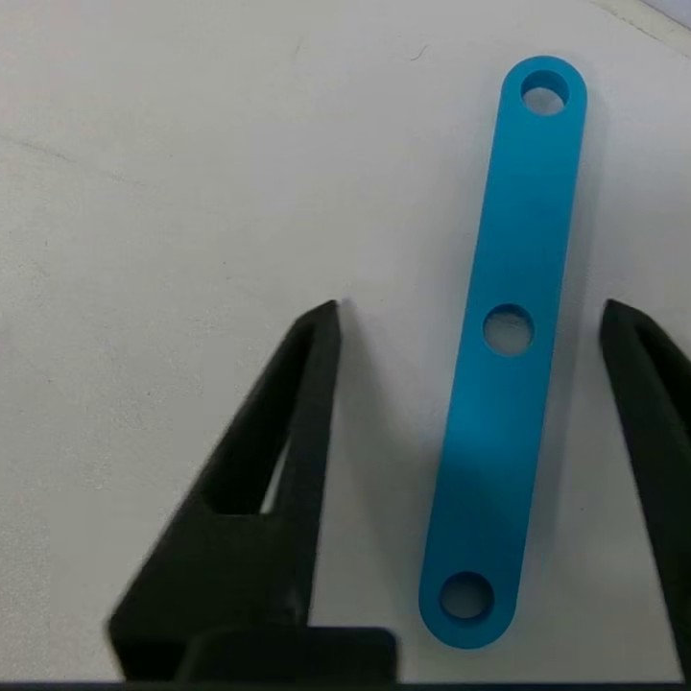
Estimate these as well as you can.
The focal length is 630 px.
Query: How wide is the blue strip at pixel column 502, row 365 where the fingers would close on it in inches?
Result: 0.7 inches
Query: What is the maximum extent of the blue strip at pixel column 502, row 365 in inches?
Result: 4.7 inches
